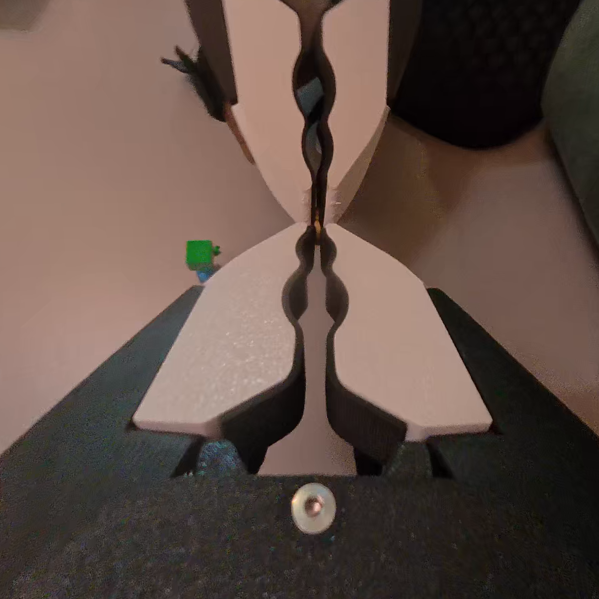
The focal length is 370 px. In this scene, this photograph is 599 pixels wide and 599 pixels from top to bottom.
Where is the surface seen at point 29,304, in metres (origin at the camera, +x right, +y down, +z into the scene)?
(-0.155, 0.000, 0.226)

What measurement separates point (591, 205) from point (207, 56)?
20.6 centimetres

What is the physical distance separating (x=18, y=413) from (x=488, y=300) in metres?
0.262

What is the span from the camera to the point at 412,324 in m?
0.084

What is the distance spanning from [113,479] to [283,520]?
27 mm

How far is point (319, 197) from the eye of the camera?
148mm

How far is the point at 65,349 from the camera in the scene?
0.717ft

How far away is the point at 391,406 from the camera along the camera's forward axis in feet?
0.224

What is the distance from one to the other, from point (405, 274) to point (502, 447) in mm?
48

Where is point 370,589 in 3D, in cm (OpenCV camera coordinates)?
(0.9, 3.2, 4.6)

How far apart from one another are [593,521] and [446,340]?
36 millimetres

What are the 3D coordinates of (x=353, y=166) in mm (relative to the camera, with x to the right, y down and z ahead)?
(22, -54, 140)

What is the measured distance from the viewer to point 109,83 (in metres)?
0.261

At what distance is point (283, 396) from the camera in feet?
0.237

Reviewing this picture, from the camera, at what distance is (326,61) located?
0.130 meters

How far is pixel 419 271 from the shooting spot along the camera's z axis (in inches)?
8.42

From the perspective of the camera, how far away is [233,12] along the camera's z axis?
0.121 metres
